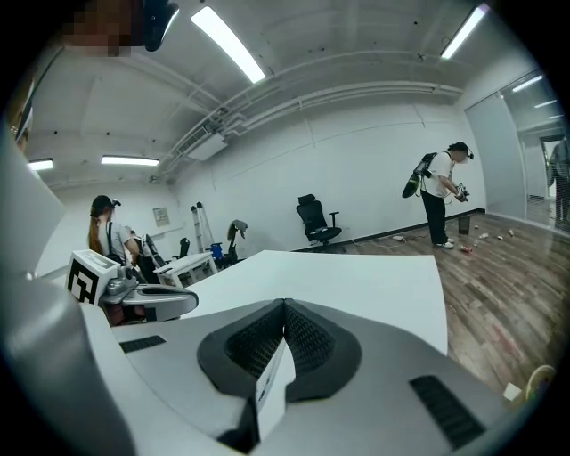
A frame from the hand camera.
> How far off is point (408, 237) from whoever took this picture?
Approximately 189 cm.
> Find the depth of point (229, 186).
Approximately 286 cm.
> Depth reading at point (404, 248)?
Approximately 164 cm.
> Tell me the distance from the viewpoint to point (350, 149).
Approximately 209 cm.
